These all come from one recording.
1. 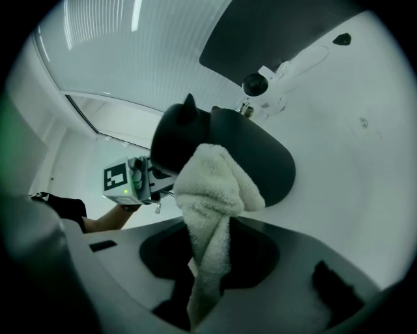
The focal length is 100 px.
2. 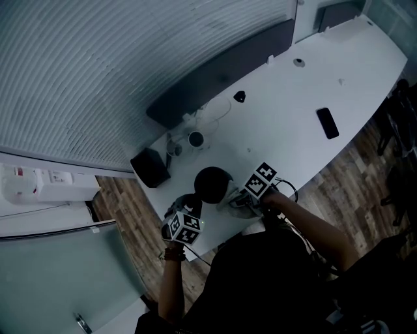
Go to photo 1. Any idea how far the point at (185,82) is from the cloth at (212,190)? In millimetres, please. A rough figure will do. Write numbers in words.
Five hundred forty-nine millimetres.
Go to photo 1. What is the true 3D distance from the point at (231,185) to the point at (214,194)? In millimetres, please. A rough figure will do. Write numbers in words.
Eighteen millimetres.
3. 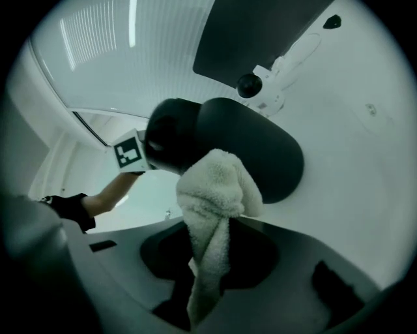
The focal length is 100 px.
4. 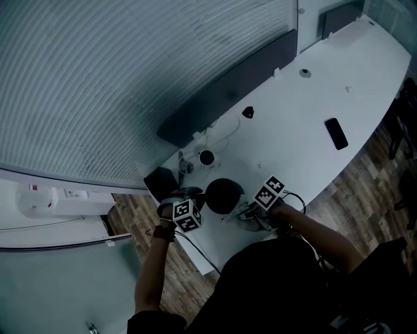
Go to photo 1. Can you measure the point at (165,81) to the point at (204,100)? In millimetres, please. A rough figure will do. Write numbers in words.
Two hundred thirty-one millimetres.
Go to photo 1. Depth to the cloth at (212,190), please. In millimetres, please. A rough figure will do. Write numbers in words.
Eighty-one millimetres.
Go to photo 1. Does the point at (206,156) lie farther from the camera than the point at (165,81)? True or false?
False.
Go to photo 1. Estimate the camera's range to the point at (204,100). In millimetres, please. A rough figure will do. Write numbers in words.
Four hundred eighty-four millimetres.
